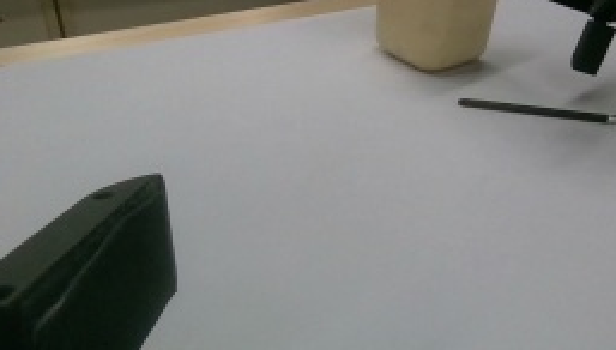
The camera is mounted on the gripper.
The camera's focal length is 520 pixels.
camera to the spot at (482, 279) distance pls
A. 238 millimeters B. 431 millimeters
A.
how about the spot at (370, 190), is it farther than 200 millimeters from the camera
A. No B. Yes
B.
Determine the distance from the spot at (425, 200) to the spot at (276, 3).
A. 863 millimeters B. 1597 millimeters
B.
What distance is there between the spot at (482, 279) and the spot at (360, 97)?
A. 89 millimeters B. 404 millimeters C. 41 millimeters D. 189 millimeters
D.
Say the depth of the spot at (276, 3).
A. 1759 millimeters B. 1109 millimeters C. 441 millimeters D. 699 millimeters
A.
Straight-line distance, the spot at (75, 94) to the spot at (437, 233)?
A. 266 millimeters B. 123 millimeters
A.
